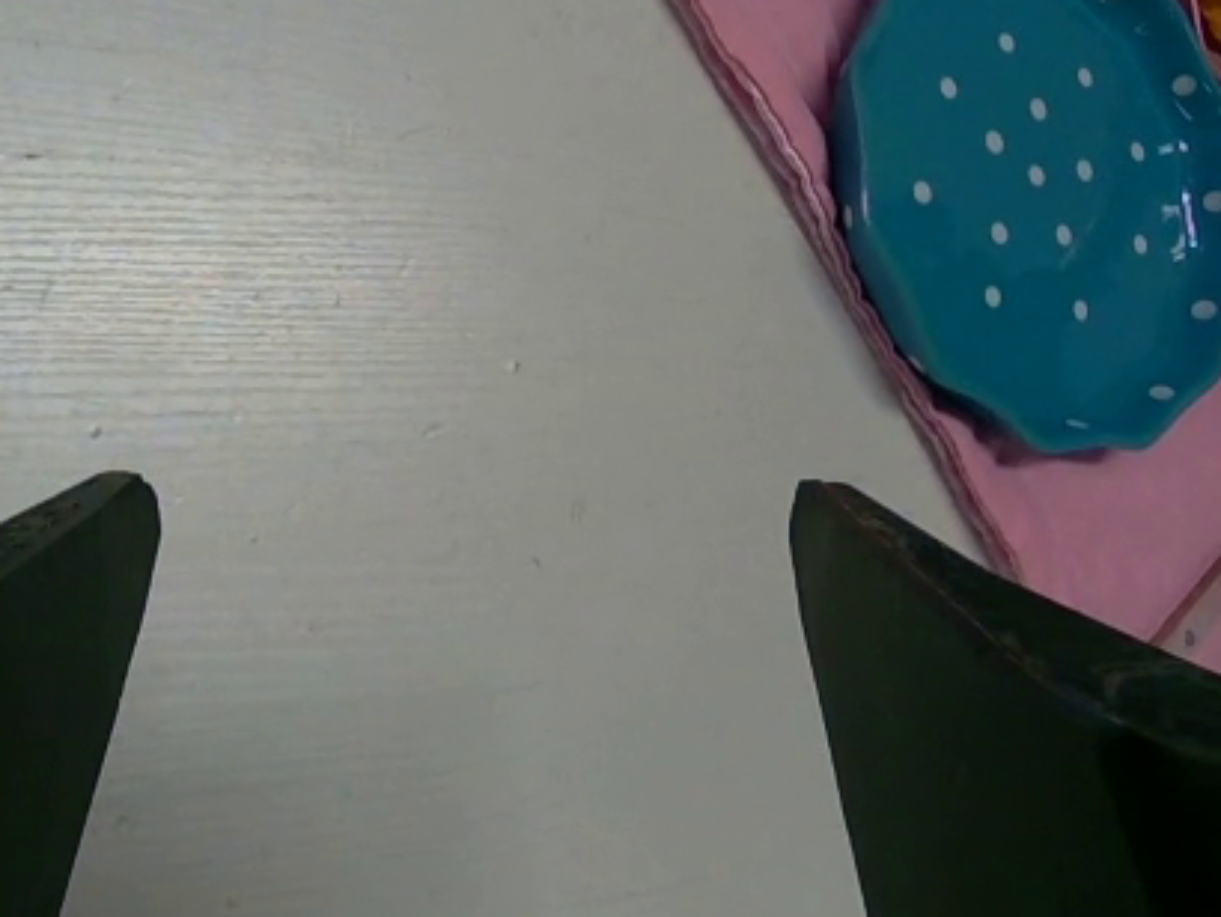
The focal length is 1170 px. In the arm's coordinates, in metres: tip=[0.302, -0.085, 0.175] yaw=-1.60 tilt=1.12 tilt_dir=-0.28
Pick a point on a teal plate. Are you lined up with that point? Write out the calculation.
Teal plate: at (1031, 129)
Spot straight below the gripper: (202, 542)
Gap right in the picture ≈ 0.284 m
Gap up in the picture ≈ 0.151 m
Picture right, in the arm's axes = (cos(yaw), sin(yaw)) = (cos(-1.60), sin(-1.60)) = (-0.029, -1.000)
Picture up, in the arm's axes = (-sin(yaw), cos(yaw)) = (1.000, -0.029)
Move = gap right × picture right + gap up × picture up = 0.284 × (-0.029, -1.000) + 0.151 × (1.000, -0.029) = (0.143, -0.288) m
Target = tip + move = (0.302, -0.085) + (0.143, -0.288) = (0.445, -0.373) m
Length of the move = √(0.143² + (-0.288)²) = 0.322 m
Lined up (within 0.02 m)? 0.322 ≥ 0.02, so no
